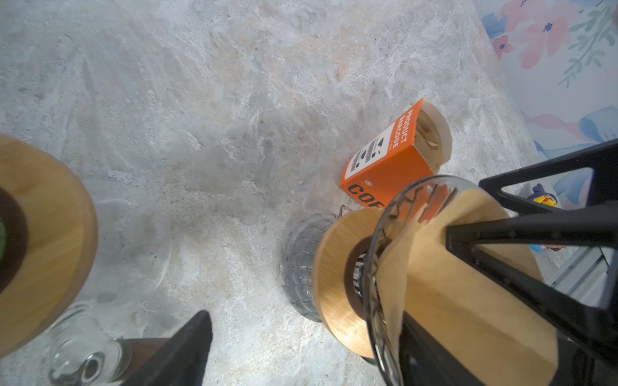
Does the camera see the spot at (162, 98) from a shorter distance than the spot at (528, 109)?
Yes
What's the depth to the spot at (265, 363) (centimetres)? Number only.
22.8
Please tell me the depth of the spot at (442, 171) as seen from the camera. [centimetres] Number only.
34.8
Given 89 cm, is the spot at (507, 152) nearer the camera than that?
Yes
